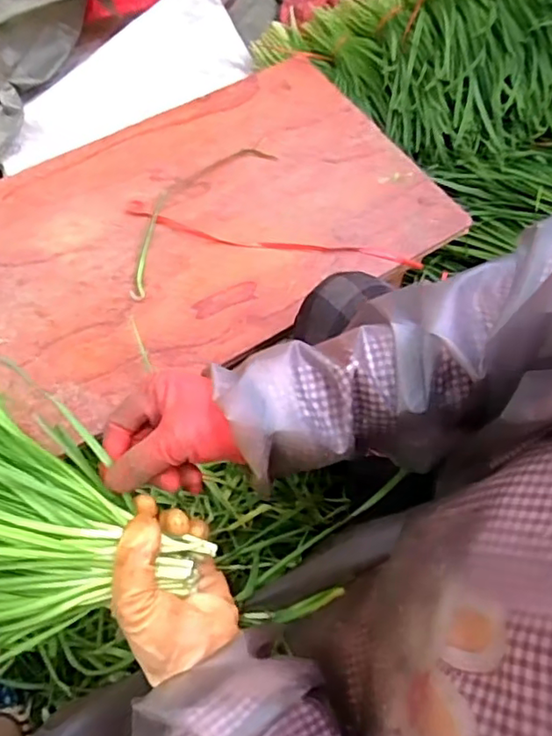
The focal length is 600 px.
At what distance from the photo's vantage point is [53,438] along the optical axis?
0.612 metres

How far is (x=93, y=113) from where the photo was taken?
1352 mm

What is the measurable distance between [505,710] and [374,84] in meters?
1.153

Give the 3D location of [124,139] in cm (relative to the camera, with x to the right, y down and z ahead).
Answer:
(-21.2, -31.7, 83.4)

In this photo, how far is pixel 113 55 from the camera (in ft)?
4.267

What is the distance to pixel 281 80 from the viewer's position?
88.4cm

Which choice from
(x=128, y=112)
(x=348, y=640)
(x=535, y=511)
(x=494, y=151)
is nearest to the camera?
(x=535, y=511)

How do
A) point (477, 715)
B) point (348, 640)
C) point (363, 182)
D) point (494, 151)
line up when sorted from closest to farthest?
1. point (477, 715)
2. point (348, 640)
3. point (363, 182)
4. point (494, 151)

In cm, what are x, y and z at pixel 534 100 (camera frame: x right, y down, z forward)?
(42.7, -44.2, 101.1)

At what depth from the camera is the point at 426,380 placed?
0.394 metres

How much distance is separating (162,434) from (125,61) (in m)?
1.196

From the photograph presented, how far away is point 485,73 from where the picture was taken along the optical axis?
1038 mm

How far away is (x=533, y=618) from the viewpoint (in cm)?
25.5

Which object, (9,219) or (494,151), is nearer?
(9,219)

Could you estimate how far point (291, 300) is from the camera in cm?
70.3

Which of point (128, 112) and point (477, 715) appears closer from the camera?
point (477, 715)

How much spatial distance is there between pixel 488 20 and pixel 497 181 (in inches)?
11.97

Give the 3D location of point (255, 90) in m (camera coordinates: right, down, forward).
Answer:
(-0.031, -0.404, 0.881)

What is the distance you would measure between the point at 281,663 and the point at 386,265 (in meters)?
0.492

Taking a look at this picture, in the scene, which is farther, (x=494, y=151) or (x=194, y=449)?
(x=494, y=151)

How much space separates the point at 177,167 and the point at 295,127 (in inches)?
6.92

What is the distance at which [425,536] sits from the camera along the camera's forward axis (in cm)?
37.6

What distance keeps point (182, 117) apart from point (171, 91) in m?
0.574
